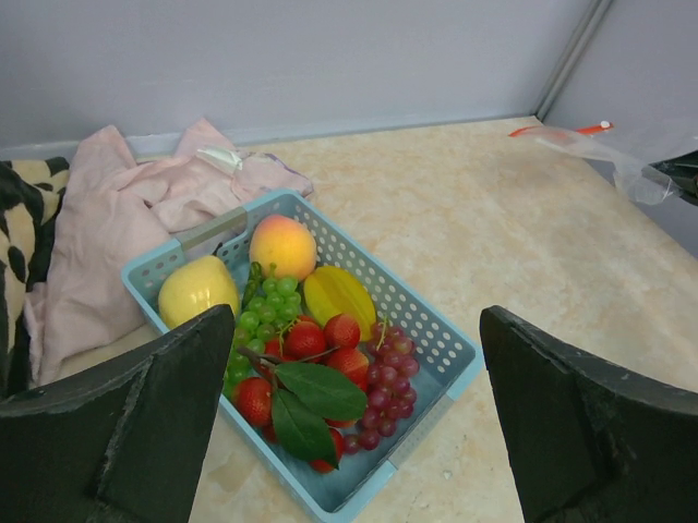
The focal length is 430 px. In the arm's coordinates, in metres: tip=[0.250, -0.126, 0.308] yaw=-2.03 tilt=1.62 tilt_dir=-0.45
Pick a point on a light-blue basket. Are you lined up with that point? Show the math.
Light-blue basket: pixel (408, 313)
Spot straight below the gripper: (308, 487)
Error right in the image ≈ 0.091 m
Error up in the image ≈ 0.179 m
Image right, in the arm's axes = (cos(yaw), sin(yaw)) = (cos(-2.03), sin(-2.03)) = (-0.443, -0.896)
Image up, in the arm's axes = (-sin(yaw), cos(yaw)) = (0.896, -0.443)
Move = error right * image right + error up * image up = 0.091 * (-0.443, -0.896) + 0.179 * (0.896, -0.443) = (0.120, -0.161) m
Target = tip + move = (0.250, -0.126) + (0.120, -0.161) = (0.370, -0.287) m
Distance to move = sqrt(0.120^2 + (-0.161)^2) = 0.201 m
Lined up (within 0.02 m)? 0.201 >= 0.02, so no
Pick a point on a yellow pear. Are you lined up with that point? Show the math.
Yellow pear: pixel (202, 283)
Spot straight below the gripper: (308, 487)
Error right in the image ≈ -0.117 m
Error up in the image ≈ 0.172 m
Image right, in the arm's axes = (cos(yaw), sin(yaw)) = (cos(-2.03), sin(-2.03)) = (-0.443, -0.896)
Image up, in the arm's axes = (-sin(yaw), cos(yaw)) = (0.896, -0.443)
Move = error right * image right + error up * image up = -0.117 * (-0.443, -0.896) + 0.172 * (0.896, -0.443) = (0.206, 0.029) m
Target = tip + move = (0.250, -0.126) + (0.206, 0.029) = (0.456, -0.097) m
Distance to move = sqrt(0.206^2 + 0.029^2) = 0.208 m
Lined up (within 0.02 m)? 0.208 >= 0.02, so no
